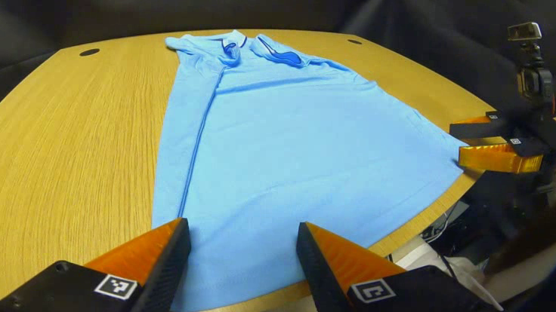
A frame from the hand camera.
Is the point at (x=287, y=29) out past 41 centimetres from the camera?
Yes.

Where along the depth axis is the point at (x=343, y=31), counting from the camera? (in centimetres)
85 centimetres.

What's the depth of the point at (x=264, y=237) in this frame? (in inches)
6 inches.

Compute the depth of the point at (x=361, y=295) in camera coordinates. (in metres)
0.07 metres.

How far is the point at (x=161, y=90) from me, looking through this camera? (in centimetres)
30 centimetres.

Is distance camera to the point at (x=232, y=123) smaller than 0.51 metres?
Yes.

